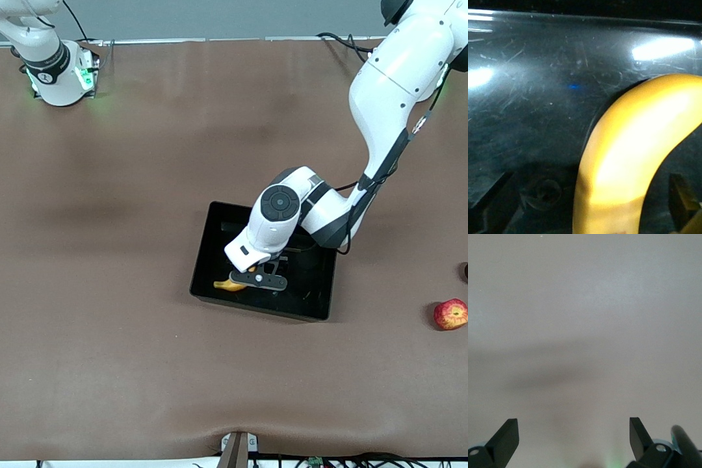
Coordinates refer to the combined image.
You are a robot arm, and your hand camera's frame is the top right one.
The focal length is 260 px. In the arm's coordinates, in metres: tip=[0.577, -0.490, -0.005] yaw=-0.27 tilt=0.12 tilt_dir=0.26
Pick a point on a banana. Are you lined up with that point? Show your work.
Banana: pixel (641, 140)
Spot straight below the gripper: (593, 188)
Error right in the image ≈ 0.023 m
Error up in the image ≈ 0.037 m
Image right, in the arm's axes = (cos(yaw), sin(yaw)) = (cos(-0.27), sin(-0.27)) = (0.964, -0.267)
Image up, in the arm's axes = (-sin(yaw), cos(yaw)) = (0.267, 0.964)
Move = error right × image right + error up × image up = 0.023 × (0.964, -0.267) + 0.037 × (0.267, 0.964) = (0.032, 0.030) m
Target = tip + move = (0.577, -0.490) + (0.032, 0.030) = (0.609, -0.460) m
Length of the move = √(0.032² + 0.030²) = 0.044 m
Lined up (within 0.02 m)? 0.044 ≥ 0.02, so no
